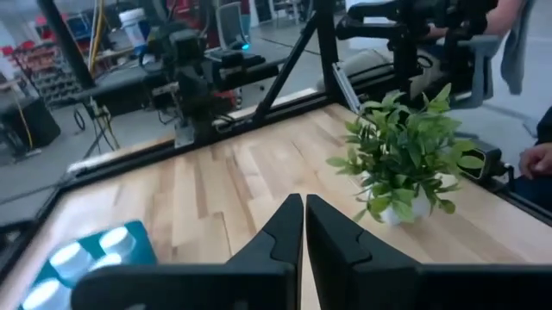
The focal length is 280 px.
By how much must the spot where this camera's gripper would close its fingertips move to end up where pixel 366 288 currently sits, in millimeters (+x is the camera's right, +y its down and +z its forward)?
(6, 5, -58)

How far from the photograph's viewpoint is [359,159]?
0.343 m

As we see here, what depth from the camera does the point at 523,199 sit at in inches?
14.38

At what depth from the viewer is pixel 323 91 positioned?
2.624 feet

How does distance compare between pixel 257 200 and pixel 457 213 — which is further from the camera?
pixel 257 200

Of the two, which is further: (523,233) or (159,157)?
(159,157)

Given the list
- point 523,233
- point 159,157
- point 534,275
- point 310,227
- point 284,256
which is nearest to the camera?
point 534,275

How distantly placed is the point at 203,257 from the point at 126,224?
0.117 m

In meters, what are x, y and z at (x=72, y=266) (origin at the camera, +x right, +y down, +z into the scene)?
(-0.264, 0.140, 0.355)

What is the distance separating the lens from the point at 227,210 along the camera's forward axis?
48.5 centimetres

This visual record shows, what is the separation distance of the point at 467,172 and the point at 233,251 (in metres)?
0.365

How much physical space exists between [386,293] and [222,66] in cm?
54.5

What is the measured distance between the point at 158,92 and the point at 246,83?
0.172 metres

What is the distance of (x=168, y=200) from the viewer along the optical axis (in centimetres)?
55.2

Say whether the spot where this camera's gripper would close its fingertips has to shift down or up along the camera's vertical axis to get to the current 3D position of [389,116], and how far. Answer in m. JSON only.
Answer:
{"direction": "up", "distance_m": 0.067}

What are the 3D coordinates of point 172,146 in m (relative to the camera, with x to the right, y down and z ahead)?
(-0.284, -0.030, 0.745)

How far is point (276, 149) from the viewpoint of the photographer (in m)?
0.637

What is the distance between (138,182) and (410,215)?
574 millimetres

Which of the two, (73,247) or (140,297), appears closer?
(140,297)

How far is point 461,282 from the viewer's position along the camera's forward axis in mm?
35

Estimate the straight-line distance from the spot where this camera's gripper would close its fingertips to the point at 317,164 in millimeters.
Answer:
442

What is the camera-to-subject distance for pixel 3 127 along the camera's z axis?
308.8cm

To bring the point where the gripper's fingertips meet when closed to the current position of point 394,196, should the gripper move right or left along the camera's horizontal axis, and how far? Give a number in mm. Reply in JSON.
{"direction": "right", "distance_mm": 123}

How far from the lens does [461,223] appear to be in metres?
0.355

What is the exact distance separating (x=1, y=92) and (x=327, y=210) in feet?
14.397

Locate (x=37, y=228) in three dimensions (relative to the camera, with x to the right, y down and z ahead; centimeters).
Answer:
(-48.5, 14.3, 55.6)

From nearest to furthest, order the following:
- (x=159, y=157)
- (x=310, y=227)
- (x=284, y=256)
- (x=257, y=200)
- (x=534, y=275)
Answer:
(x=534, y=275) → (x=284, y=256) → (x=310, y=227) → (x=257, y=200) → (x=159, y=157)
